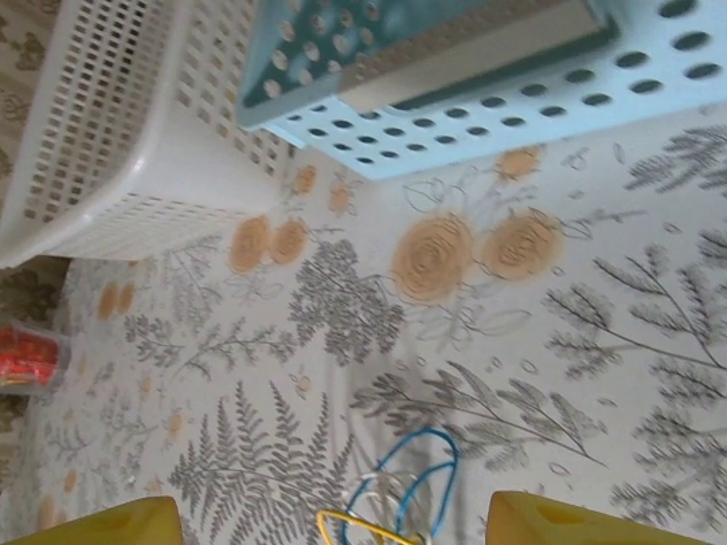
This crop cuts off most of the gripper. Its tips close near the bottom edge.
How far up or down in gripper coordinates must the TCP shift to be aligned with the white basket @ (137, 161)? Move 3.9cm up.
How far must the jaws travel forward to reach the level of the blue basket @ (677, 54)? Looks like 9.5cm.
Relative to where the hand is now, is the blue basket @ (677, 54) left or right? Right, as far as I can tell.
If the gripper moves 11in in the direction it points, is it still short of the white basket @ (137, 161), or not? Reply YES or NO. NO
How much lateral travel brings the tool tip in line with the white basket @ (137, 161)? Best guess: 8.3cm left.
